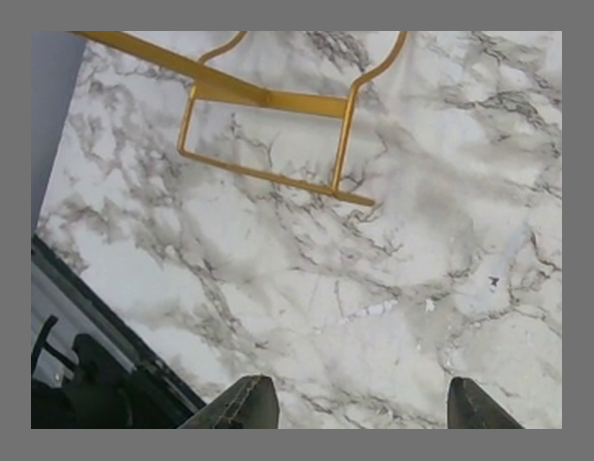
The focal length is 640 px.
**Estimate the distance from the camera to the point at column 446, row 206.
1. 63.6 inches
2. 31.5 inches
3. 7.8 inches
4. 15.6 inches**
4. 15.6 inches

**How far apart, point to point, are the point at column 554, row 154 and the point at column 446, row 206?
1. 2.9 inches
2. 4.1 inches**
1. 2.9 inches

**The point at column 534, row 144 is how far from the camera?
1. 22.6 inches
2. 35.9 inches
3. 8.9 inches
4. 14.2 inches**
4. 14.2 inches

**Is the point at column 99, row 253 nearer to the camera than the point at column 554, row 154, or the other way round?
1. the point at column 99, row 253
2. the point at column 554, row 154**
2. the point at column 554, row 154

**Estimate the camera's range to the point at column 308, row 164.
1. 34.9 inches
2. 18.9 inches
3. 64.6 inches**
2. 18.9 inches

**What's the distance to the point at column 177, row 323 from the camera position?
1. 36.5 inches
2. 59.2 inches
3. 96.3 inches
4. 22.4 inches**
4. 22.4 inches

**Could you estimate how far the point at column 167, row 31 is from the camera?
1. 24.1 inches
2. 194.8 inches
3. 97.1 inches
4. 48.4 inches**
1. 24.1 inches

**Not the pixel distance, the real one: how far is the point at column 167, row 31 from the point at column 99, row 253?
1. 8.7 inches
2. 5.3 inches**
1. 8.7 inches

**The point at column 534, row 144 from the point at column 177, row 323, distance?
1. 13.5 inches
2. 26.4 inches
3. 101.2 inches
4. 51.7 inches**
1. 13.5 inches

